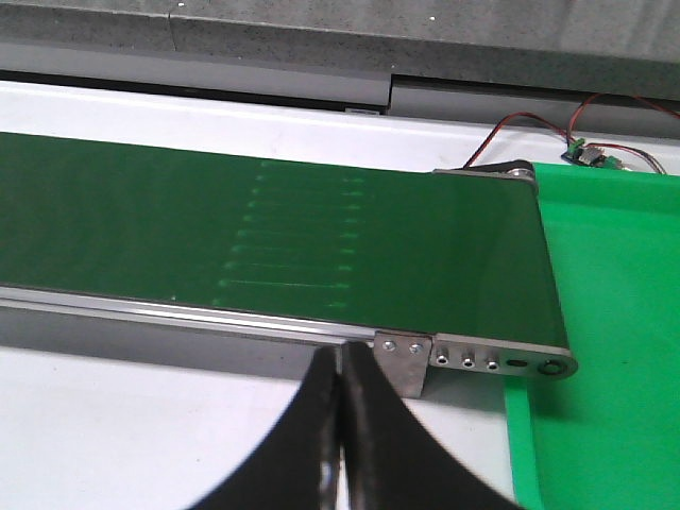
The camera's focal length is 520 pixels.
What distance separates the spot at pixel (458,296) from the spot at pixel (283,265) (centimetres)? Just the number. 10.8
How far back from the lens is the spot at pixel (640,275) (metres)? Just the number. 0.397
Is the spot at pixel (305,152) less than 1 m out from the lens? yes
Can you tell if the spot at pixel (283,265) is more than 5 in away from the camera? yes
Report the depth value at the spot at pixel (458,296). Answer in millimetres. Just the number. 307
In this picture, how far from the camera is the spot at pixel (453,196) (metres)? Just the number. 0.364
